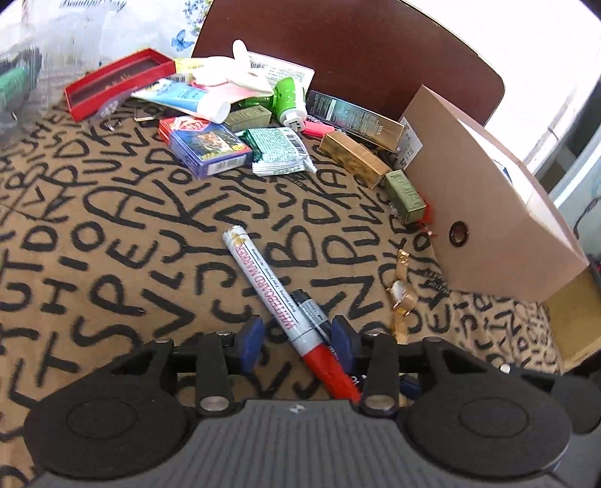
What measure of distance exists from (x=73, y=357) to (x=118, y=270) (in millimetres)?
63

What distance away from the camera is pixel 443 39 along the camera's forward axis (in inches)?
11.23

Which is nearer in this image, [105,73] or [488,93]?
[105,73]

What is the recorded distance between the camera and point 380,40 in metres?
0.306

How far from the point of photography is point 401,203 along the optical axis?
0.915 feet

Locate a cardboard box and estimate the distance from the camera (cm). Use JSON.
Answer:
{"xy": [484, 211], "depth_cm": 21.0}

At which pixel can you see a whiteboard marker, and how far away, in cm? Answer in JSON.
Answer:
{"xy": [268, 285], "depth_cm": 17.0}

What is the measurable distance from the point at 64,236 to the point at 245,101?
0.819 ft

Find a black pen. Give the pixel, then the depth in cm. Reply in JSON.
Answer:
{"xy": [311, 310], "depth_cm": 16.8}

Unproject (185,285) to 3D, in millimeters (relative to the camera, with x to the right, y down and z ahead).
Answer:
(-69, 19, 164)

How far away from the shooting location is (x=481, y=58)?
0.955 feet

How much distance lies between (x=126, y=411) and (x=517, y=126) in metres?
0.699

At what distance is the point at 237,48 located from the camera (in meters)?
0.300

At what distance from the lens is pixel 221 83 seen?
10.84 inches

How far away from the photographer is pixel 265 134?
263mm

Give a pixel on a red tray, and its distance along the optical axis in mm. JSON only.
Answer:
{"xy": [112, 80], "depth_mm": 248}

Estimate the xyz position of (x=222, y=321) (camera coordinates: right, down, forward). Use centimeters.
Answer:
(-4.3, 3.9, 15.9)

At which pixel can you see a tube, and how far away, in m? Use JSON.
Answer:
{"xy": [187, 101], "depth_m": 0.237}

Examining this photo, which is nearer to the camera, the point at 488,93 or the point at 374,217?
the point at 374,217

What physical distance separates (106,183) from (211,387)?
202mm

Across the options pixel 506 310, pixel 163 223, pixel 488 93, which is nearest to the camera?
pixel 163 223

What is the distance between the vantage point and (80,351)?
0.362 feet
